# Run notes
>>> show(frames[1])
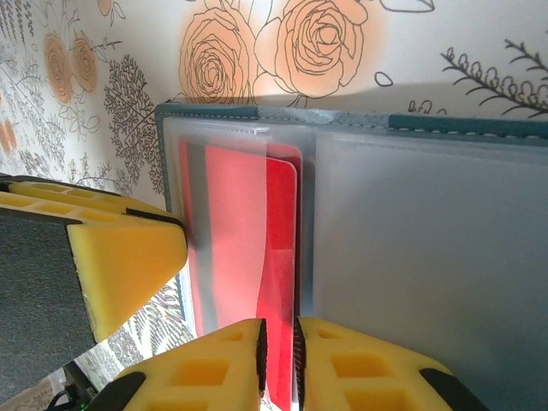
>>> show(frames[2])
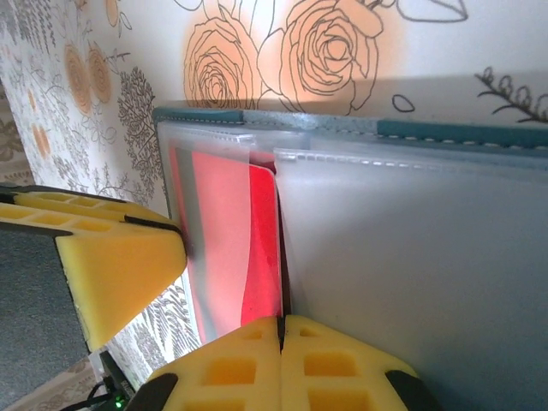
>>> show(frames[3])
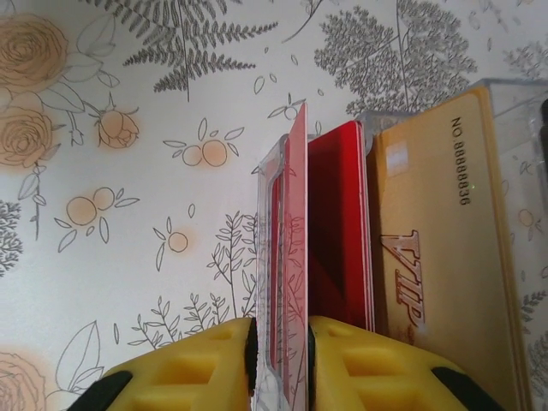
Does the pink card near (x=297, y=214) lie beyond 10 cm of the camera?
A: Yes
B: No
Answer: B
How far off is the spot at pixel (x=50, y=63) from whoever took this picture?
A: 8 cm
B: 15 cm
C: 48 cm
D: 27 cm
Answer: B
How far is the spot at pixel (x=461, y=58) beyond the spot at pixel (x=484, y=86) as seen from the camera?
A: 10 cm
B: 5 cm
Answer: A
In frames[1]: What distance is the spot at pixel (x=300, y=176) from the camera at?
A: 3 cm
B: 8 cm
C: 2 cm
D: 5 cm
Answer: B
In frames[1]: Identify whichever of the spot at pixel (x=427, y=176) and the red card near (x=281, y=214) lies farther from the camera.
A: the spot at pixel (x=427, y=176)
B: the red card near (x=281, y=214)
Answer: B
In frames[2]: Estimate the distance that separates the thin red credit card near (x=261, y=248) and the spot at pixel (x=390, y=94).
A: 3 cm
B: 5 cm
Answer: B
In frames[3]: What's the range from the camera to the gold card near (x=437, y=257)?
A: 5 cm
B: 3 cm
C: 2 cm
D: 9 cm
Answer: D
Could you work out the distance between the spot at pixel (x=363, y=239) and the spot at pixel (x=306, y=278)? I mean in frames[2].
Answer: 2 cm.
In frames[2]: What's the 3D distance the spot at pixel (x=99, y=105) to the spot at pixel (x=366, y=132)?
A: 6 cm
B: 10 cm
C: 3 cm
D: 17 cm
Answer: D
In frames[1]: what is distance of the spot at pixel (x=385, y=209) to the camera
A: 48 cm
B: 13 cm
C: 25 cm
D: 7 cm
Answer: D
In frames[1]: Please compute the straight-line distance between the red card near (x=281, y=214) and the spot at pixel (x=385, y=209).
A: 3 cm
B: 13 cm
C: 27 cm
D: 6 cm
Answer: A
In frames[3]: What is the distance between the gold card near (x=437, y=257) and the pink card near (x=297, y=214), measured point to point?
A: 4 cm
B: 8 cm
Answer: A
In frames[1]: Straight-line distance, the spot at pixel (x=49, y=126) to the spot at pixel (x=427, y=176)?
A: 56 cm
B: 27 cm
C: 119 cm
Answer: B
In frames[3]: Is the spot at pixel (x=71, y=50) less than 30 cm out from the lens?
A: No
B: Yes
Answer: B
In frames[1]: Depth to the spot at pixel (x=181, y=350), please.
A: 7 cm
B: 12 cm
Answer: A
